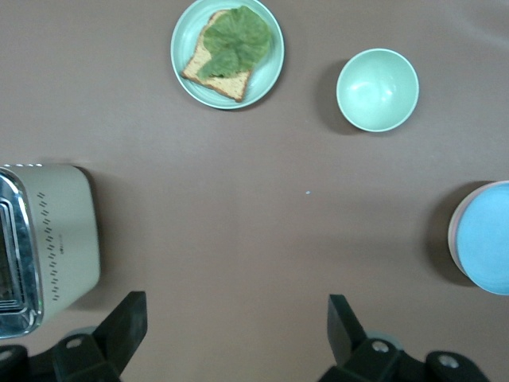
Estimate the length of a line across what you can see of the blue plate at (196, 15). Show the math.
Actual size ~ 20.0 cm
Edges: (170, 54), (284, 54)
Size in the image = 284 - 170 = 114 px
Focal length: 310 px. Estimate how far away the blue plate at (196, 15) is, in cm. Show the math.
Depth = focal length * actual size / size in the image = 310 * 20.0 / 114 = 54.4 cm
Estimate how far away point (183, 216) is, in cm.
59.0
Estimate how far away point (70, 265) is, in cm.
50.0
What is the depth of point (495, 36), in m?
0.539
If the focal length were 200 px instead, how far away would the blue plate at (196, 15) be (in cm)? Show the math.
Depth = focal length * actual size / size in the image = 200 * 20.0 / 114 = 35.1 cm
